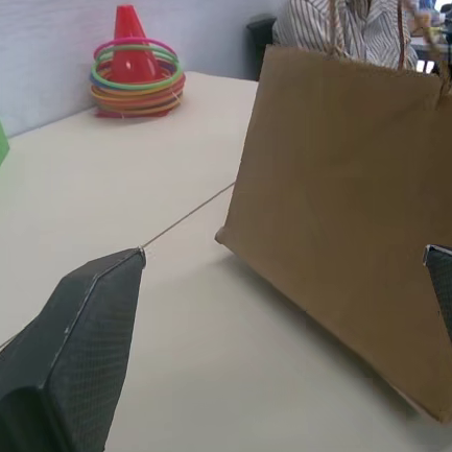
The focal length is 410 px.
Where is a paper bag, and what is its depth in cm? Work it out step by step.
Location: (372, 164)
Edges: (357, 353), (431, 75)
Size in the image = √((431 - 357)² + (353 - 75)²) = 288 px
Actual size ≈ 15.4 cm
Distance from the camera = focal length · actual size / size in the image = 410 · 15.4 / 288 = 21.9 cm
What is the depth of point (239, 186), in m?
0.306
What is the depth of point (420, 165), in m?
0.199
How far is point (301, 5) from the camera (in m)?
1.004
